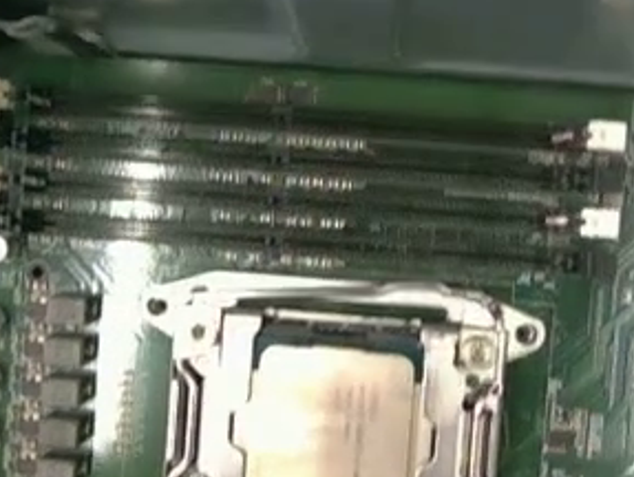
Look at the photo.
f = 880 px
Quick one: depth of the spot at pixel x=56, y=14? No need to be exact.
=> The spot at pixel x=56, y=14 sits about 20 centimetres away.
Depth estimate for the spot at pixel x=197, y=252, please. No need to be exact.
=> 23 centimetres.
How far away does the spot at pixel x=142, y=188 sit from the point where this was shot? No need to be exact.
=> Somewhere near 23 centimetres.
How far is the spot at pixel x=56, y=14 to the spot at pixel x=142, y=471? No need to be exact.
=> They're about 12 centimetres apart.
Estimate the camera's range to the spot at pixel x=540, y=427. No need to be exact.
=> Roughly 22 centimetres.
What is the direct line distance between the spot at pixel x=257, y=215 and the spot at pixel x=197, y=252? No need to be exact.
=> It comes to 2 centimetres.
